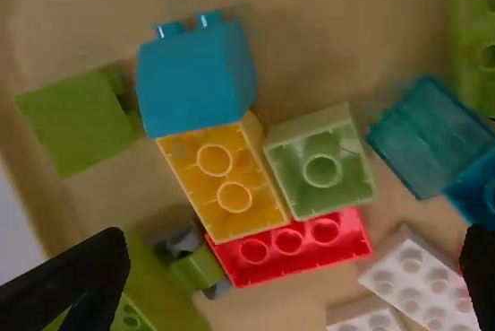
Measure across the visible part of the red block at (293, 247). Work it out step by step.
Actual size ≈ 6.7 cm
Opposite edges: (218, 261), (367, 235)
Size in pixels = √((367 − 218)² + (261 − 235)²) = 151 px
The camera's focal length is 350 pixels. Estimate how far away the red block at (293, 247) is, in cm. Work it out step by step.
Distance = focal length × actual size / size in pixels = 350 × 6.7 / 151 = 15.5 cm
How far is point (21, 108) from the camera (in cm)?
12.0
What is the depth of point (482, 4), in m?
0.105
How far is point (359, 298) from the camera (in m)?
0.174
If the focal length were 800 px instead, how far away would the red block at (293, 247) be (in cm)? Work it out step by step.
Distance = focal length × actual size / size in pixels = 800 × 6.7 / 151 = 35.5 cm
